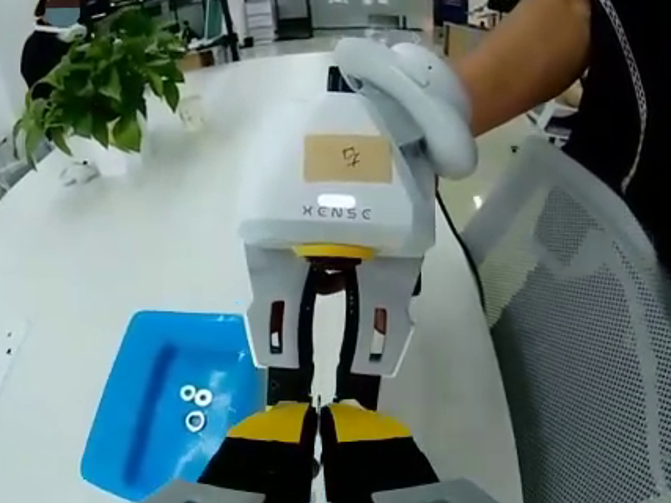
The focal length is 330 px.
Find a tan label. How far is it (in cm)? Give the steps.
Location: (332, 157)
Opposite edges: (304, 159), (390, 159)
Apparent size = 390 - 304 = 86 px
Physical size ≈ 2.5 cm
Depth = focal length × physical size / apparent size = 330 × 2.5 / 86 = 9.6 cm
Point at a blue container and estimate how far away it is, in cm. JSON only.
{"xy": [140, 445], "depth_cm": 22.6}
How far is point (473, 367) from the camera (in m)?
0.27
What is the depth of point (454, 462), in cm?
20.8
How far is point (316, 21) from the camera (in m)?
5.13
